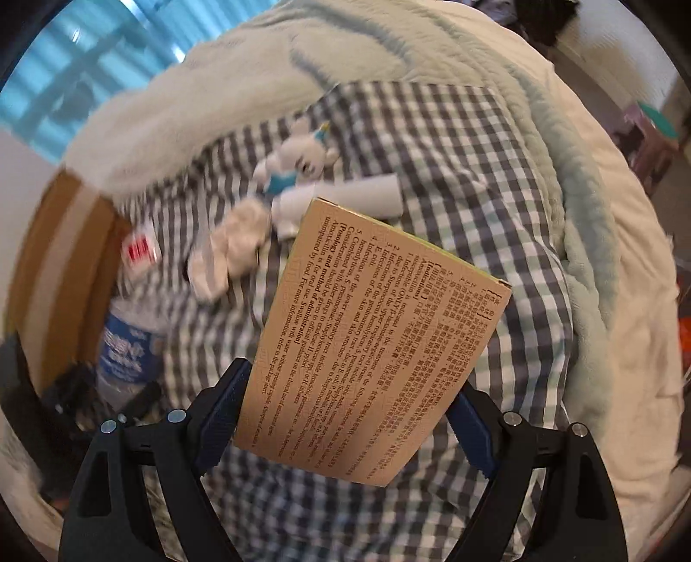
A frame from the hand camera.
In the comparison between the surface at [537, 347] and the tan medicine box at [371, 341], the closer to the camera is the tan medicine box at [371, 341].
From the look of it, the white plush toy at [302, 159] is 19.5cm from the camera.
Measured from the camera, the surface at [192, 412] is 7.0cm away.
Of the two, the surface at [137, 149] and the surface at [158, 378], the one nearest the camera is the surface at [158, 378].
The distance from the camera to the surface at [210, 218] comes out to 24.9cm.
